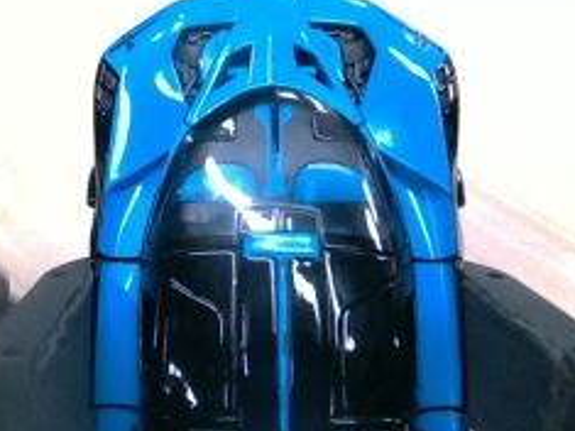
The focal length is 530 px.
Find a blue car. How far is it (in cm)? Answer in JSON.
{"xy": [277, 192], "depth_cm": 8.0}
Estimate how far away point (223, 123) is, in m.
0.084
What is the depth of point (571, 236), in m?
0.218
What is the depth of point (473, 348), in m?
0.081
